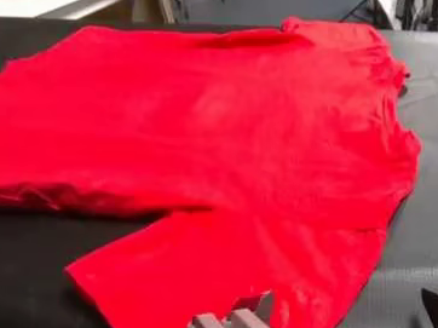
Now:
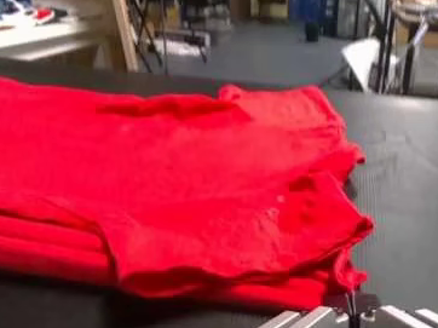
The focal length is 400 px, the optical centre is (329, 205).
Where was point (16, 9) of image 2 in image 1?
out of view
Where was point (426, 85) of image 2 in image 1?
out of view
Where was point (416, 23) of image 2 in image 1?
out of view
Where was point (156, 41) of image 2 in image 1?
out of view
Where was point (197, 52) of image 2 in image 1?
out of view
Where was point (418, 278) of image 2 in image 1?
out of view
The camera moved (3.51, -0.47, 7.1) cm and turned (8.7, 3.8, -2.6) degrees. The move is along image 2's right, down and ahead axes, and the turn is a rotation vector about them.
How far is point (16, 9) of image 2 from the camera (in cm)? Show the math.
In image 1: out of view, so can't triangulate
Depth ≈ 92.9 cm
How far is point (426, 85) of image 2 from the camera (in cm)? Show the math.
In image 1: out of view, so can't triangulate
Depth ≈ 367.3 cm
